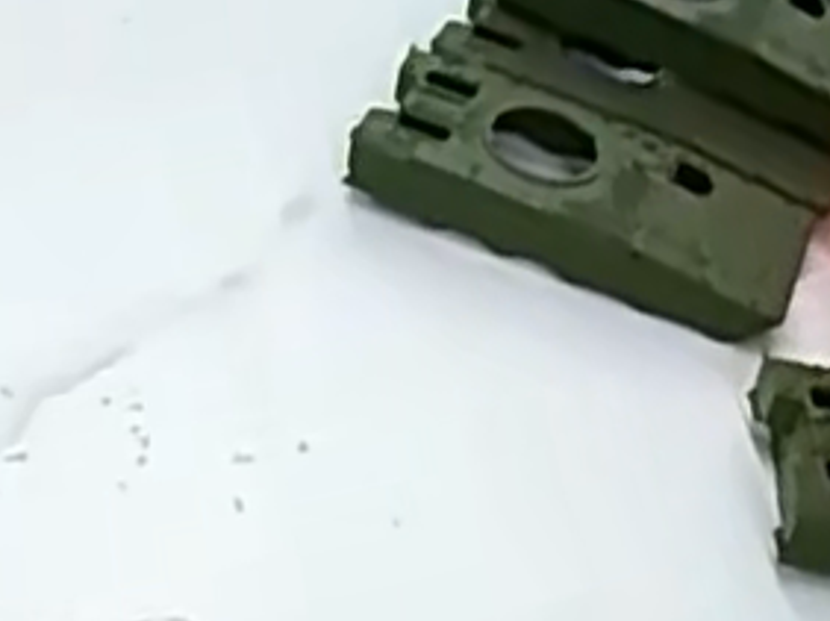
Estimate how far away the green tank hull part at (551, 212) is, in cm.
43.4
